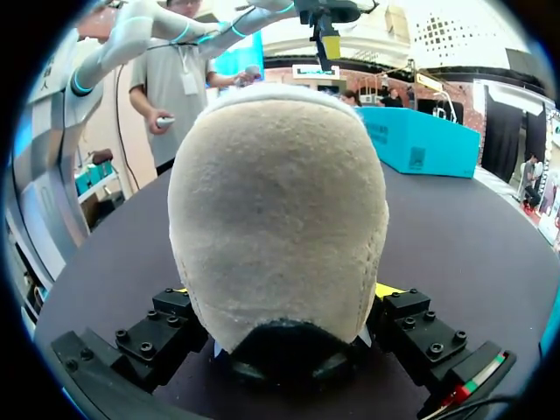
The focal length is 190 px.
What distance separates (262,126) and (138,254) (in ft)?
0.742

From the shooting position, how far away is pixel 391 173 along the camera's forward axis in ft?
1.110

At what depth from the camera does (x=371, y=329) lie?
8.0 centimetres

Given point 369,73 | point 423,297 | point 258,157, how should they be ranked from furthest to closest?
point 369,73 > point 423,297 > point 258,157

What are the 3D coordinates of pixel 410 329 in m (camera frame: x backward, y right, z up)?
(-0.050, 0.046, -0.044)

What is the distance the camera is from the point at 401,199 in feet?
0.786

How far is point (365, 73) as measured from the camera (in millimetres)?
4113

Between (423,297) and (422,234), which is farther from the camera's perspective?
(422,234)

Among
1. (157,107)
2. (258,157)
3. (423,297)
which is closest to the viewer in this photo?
(258,157)

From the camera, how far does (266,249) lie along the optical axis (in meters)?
0.046

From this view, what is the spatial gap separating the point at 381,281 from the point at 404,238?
0.223 ft

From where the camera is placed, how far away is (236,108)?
0.140ft

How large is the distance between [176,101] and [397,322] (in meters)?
0.907

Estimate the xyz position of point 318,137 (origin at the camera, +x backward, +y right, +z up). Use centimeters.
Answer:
(-4.3, 0.7, 1.9)

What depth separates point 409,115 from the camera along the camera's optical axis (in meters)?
0.268

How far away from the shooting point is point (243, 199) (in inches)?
1.74

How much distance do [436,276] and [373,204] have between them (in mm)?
138

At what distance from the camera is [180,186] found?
0.047 m

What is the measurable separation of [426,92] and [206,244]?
6.840 m

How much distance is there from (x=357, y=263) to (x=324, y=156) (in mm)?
31

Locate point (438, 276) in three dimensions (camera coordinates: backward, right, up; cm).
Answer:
(-11.9, 13.0, -5.4)

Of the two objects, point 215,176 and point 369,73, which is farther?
point 369,73

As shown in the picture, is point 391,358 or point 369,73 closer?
point 391,358
